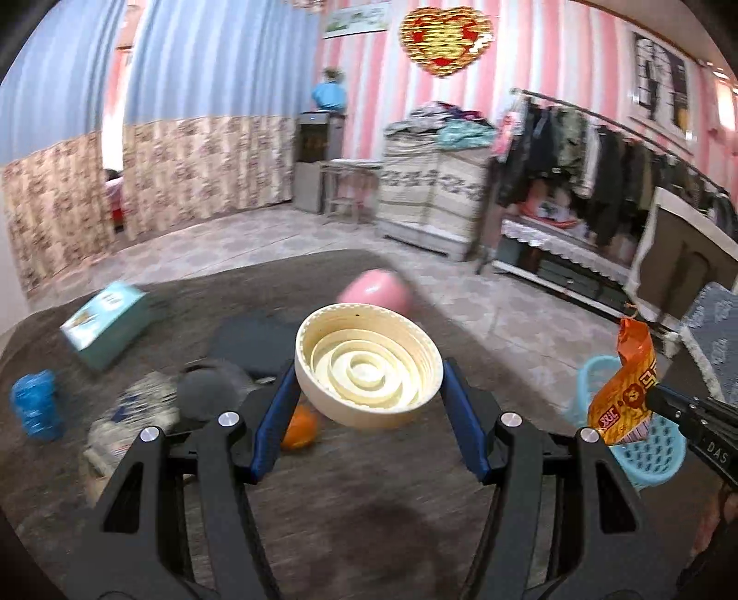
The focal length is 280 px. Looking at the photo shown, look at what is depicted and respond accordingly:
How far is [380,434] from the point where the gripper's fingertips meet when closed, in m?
0.129

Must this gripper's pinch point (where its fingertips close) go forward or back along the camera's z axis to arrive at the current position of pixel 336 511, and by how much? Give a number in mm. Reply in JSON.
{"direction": "forward", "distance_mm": 29}

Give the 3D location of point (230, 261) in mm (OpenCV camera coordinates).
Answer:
(-851, -195, 1610)

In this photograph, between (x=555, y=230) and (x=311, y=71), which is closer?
(x=555, y=230)

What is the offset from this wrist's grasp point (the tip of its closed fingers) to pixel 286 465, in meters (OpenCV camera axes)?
(-0.064, 0.099, 0.057)

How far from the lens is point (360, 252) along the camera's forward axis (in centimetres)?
52.0

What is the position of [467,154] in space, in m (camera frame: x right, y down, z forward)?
(0.649, -0.916, 1.649)

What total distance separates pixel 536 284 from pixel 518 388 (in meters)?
1.905

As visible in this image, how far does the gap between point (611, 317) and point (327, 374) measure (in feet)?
7.565

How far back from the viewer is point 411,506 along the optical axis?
0.548 ft

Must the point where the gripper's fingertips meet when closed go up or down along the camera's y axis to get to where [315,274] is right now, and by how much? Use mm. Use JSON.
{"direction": "up", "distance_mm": 63}

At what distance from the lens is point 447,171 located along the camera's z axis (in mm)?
1767

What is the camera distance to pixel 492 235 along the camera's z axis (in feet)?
6.652

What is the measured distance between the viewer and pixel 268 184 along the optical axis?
2.616m

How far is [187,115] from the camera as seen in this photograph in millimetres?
1600

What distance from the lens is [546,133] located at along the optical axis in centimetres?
130.9

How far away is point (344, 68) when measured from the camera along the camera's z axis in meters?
2.227

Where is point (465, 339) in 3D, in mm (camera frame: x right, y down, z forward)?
(123, 59, 348)

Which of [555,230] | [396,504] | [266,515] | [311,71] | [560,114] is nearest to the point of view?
[266,515]

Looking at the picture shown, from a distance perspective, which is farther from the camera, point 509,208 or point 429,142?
point 509,208

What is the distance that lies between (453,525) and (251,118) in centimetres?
286.5

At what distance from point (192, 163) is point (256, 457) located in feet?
8.460

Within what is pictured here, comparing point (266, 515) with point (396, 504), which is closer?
point (266, 515)

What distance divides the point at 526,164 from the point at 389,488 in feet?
5.950

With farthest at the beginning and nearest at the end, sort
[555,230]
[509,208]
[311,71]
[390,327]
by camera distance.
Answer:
[311,71], [509,208], [555,230], [390,327]

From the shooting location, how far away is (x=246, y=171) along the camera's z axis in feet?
7.711

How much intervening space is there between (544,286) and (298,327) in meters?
2.045
